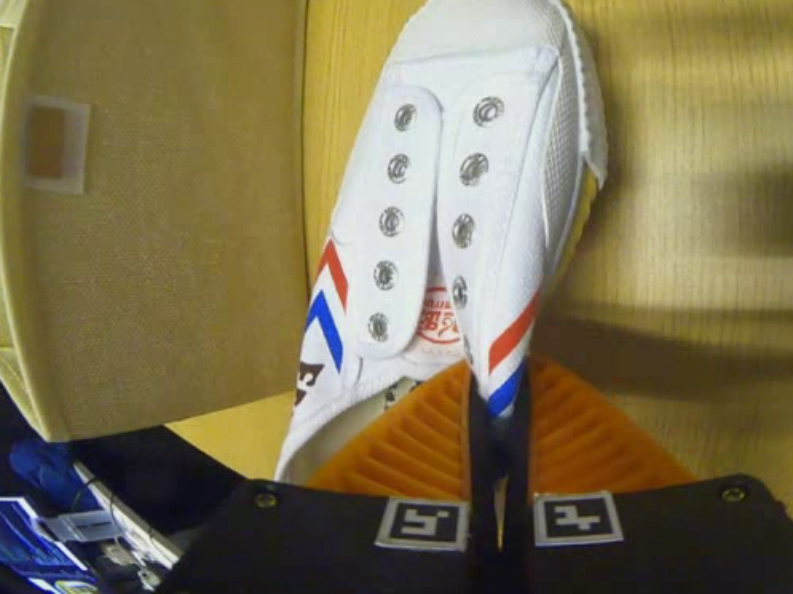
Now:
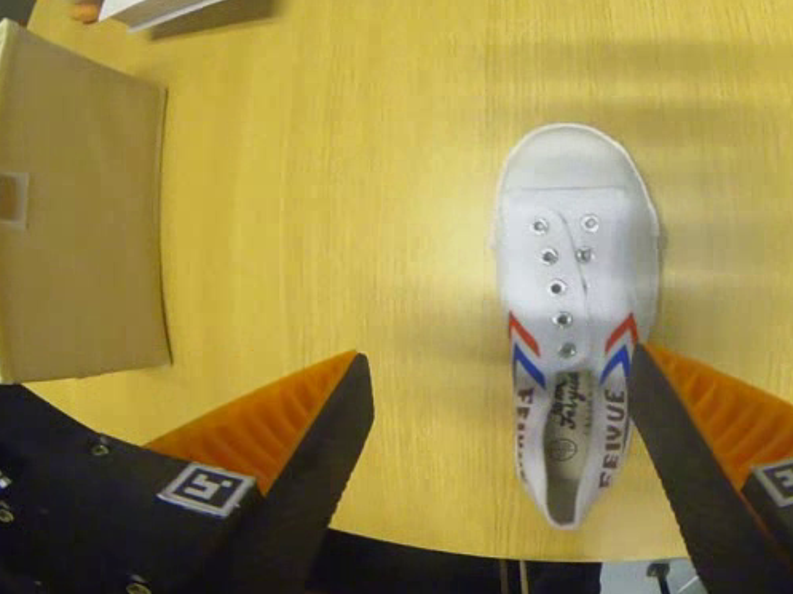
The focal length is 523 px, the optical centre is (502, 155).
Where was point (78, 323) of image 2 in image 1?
[173, 340]
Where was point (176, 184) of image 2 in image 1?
[330, 120]
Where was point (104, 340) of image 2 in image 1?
[217, 359]
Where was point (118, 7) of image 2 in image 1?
out of view
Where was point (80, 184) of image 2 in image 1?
[175, 121]
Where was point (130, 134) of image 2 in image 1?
[256, 51]
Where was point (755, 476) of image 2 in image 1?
on the gripper
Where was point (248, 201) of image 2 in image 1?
hidden
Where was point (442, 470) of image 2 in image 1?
hidden
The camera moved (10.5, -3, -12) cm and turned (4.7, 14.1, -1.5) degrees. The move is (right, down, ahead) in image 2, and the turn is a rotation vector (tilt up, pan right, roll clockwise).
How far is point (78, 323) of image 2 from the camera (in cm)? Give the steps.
In image 1: (173, 340)
Lens distortion: too large to triangulate
Depth by eye ~ 25.5 cm
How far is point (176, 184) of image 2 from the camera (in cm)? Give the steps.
In image 1: (330, 120)
Lens distortion: too large to triangulate
Depth by eye ~ 36.6 cm
